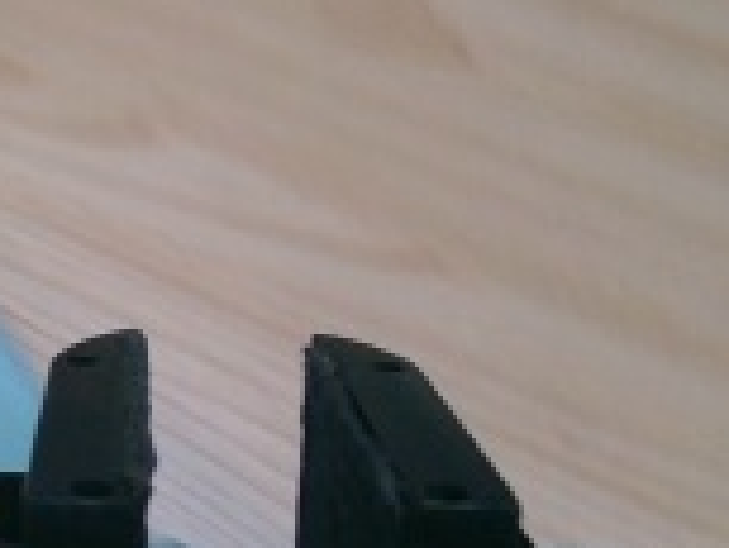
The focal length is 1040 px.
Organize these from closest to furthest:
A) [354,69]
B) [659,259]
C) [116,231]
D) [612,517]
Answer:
[612,517] < [116,231] < [659,259] < [354,69]

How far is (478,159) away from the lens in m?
0.224

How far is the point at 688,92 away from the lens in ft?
0.821

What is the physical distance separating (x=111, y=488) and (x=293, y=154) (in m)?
0.147

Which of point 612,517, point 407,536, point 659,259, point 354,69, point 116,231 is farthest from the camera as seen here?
point 354,69

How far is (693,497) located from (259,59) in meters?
0.126

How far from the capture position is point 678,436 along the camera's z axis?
0.610ft

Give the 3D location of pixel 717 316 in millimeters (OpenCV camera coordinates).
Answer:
(62, 9, 206)

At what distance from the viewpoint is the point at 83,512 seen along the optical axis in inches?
2.80

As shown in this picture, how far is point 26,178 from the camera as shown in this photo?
198mm

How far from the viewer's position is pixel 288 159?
0.214 metres

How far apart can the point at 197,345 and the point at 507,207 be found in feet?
0.234

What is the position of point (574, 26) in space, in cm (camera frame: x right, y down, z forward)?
(4.6, -5.6, 26.0)

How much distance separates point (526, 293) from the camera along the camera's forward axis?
0.201 m

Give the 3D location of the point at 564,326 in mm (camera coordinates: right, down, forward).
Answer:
(35, 10, 198)

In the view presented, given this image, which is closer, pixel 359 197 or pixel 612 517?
pixel 612 517

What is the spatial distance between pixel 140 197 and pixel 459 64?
0.083 m

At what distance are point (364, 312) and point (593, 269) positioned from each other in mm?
46

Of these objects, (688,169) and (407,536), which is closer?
(407,536)

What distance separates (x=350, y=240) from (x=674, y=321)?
0.060 metres

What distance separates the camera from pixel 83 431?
82 millimetres

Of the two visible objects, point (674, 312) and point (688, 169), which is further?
point (688, 169)

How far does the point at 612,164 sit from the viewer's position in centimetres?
23.0
